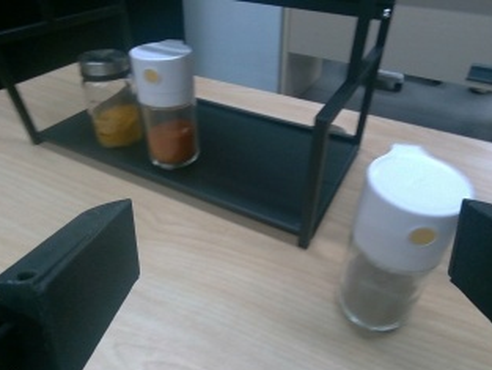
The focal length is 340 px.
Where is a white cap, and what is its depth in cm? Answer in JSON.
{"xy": [162, 74], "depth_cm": 30.8}
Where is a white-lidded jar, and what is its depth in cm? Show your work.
Pixel: (415, 191)
Edges: (354, 220), (438, 259)
Size in the image = sqrt((438 - 354)**2 + (259 - 220)**2) = 93 px
Actual size ~ 4.9 cm
Distance = focal length * actual size / size in the image = 340 * 4.9 / 93 = 17.9 cm
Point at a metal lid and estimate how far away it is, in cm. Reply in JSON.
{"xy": [102, 63], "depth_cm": 36.1}
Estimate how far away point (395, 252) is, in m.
0.186
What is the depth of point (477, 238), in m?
0.085
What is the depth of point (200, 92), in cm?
58.3
